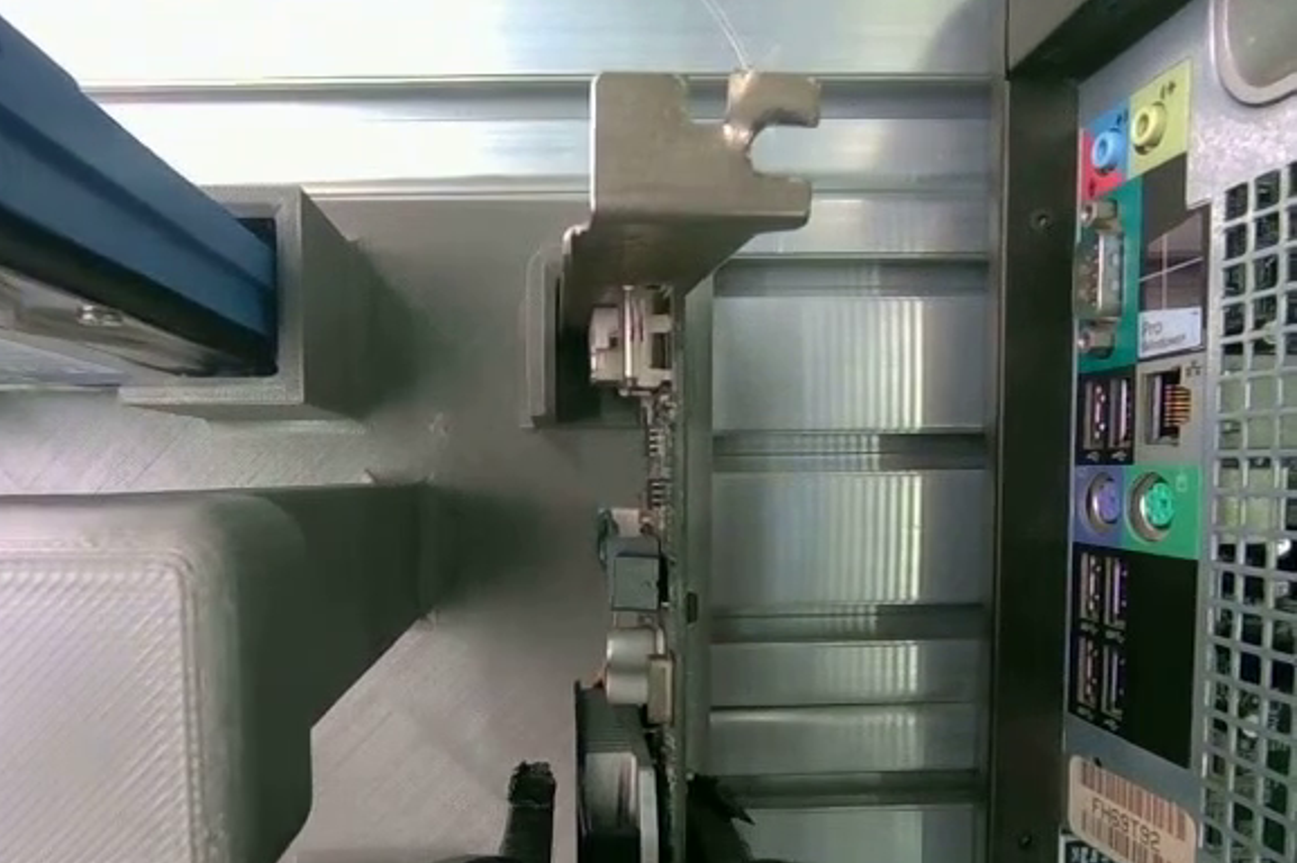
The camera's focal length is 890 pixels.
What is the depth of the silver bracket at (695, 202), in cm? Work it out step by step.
Actual size ≈ 1.9 cm
Opposite edges: (592, 197), (809, 209)
Size in pixels = √((809 - 592)² + (209 - 197)²) = 217 px
Distance = focal length · actual size / size in pixels = 890 · 1.9 / 217 = 7.8 cm
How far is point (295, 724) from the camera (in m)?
0.069
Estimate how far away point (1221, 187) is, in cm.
14.4
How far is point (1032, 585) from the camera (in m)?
0.188
